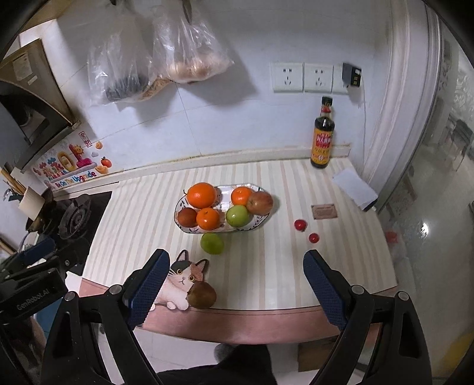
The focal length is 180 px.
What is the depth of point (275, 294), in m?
0.36
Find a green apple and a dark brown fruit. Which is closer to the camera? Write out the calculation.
Green apple: pixel (237, 215), depth ≈ 44.1 cm
Dark brown fruit: pixel (201, 294), depth ≈ 33.7 cm
Comparison: 33.7 < 44.1
Answer: dark brown fruit
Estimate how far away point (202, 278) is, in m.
0.41
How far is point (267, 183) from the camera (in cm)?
56.1
